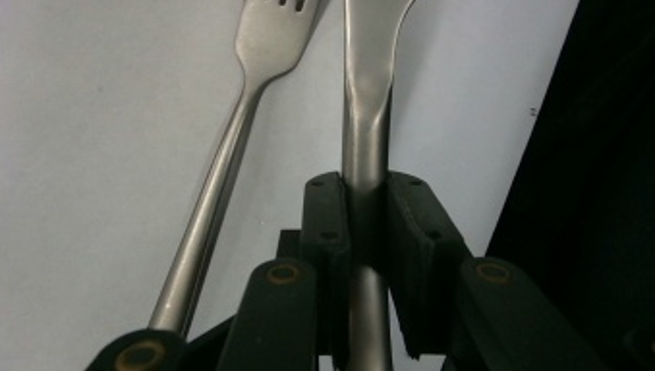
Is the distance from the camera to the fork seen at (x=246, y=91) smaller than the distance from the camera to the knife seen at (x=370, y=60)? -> no
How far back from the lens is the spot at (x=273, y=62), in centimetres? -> 14.3
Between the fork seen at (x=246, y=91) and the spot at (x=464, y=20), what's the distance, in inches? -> 3.2
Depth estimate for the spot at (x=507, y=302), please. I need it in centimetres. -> 5.5
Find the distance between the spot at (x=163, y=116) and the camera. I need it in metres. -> 0.141
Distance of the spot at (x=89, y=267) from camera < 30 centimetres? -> yes
